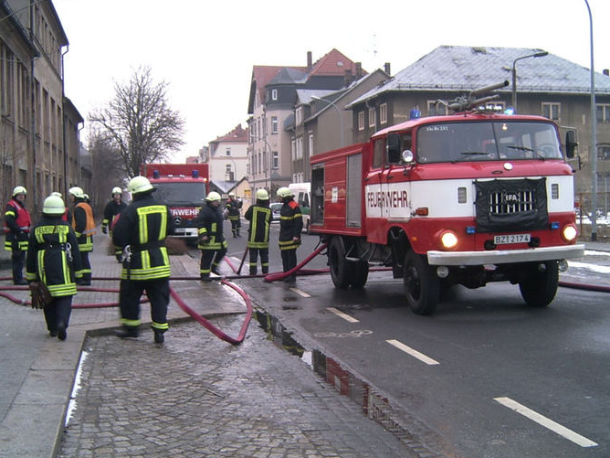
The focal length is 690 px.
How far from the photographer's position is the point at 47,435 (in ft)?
15.2

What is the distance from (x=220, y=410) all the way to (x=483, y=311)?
18.5ft

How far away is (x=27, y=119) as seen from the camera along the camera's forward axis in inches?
1157

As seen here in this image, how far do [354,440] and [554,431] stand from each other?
144 centimetres

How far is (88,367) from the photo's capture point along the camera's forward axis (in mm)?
7095

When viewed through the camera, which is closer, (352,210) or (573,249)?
(573,249)

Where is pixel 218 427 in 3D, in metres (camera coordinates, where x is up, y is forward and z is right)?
(-1.48, 5.17, -0.64)

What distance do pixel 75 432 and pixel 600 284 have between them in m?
10.6

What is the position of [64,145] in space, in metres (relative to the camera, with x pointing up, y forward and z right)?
(4.87, 41.08, -14.11)

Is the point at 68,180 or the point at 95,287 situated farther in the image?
the point at 68,180

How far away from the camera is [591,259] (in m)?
19.1

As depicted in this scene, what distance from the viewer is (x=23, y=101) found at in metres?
29.0

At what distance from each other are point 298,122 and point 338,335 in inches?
2565

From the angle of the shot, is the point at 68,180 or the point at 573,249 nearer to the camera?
the point at 573,249

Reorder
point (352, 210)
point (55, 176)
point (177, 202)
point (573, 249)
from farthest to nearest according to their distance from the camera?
1. point (55, 176)
2. point (177, 202)
3. point (352, 210)
4. point (573, 249)

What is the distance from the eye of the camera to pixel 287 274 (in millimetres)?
14302

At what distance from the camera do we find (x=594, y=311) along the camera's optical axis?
9.79m

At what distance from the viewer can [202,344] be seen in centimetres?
842

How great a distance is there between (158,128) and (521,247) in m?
48.3

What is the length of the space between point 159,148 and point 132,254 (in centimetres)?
4883

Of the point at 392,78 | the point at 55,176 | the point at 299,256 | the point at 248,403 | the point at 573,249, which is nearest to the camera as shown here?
the point at 248,403

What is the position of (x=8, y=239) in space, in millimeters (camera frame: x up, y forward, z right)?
(-202, 12819, -5424)

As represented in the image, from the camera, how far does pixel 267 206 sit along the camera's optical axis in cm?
1535
